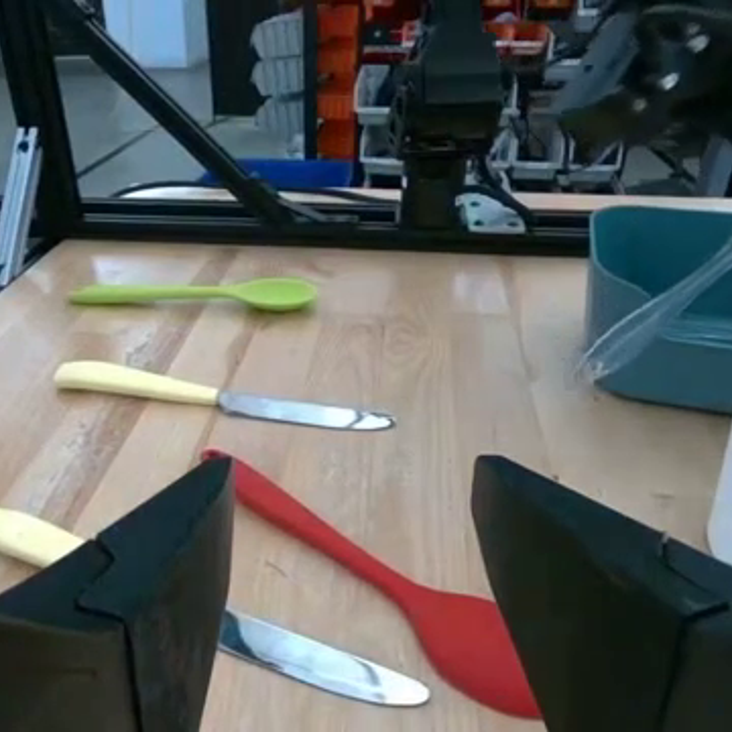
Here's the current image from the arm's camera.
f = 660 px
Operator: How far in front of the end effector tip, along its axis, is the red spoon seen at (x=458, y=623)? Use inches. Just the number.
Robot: 5
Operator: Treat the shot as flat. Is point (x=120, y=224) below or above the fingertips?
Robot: above
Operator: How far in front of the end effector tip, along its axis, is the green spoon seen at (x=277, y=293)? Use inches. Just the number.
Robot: 16
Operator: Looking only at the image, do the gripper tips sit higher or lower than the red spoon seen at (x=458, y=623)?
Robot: higher
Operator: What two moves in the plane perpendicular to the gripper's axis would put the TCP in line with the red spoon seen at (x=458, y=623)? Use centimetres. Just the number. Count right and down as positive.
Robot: (6, 14)
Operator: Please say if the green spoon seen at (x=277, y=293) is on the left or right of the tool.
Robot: left
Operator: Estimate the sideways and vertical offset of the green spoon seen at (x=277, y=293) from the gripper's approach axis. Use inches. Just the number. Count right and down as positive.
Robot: (-1, 3)
